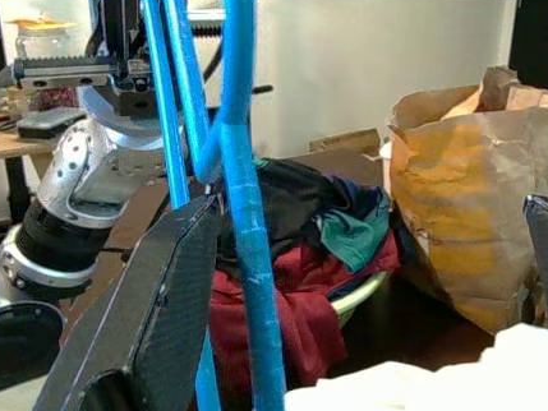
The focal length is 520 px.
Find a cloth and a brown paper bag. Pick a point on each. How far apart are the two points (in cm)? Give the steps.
Cloth: at (309, 273), depth ≈ 53.2 cm
Brown paper bag: at (465, 170), depth ≈ 54.0 cm
Gap in the image plane ≈ 19.4 cm
Depth gap = 54.0 - 53.2 = 0.8 cm
Total distance = sqrt(gap in the image plane^2 + depth gap^2) = sqrt(19.4^2 + 0.8^2) = 19.4 cm
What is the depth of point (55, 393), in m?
0.064
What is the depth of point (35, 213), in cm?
33.5
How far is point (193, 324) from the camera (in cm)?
8.6
